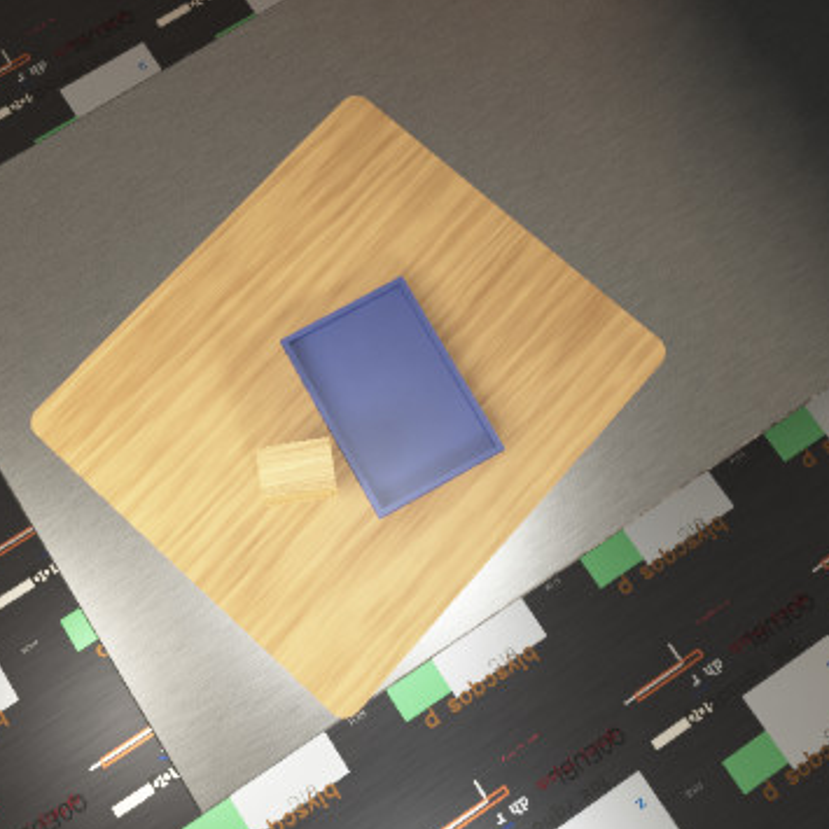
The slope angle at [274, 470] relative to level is 0 degrees.
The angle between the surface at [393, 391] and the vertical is 90 degrees.
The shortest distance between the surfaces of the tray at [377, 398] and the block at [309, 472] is 0.6 centimetres.
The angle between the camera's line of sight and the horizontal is 77 degrees.
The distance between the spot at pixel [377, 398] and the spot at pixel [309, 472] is 10.1 centimetres.
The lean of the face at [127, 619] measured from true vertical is 90 degrees.
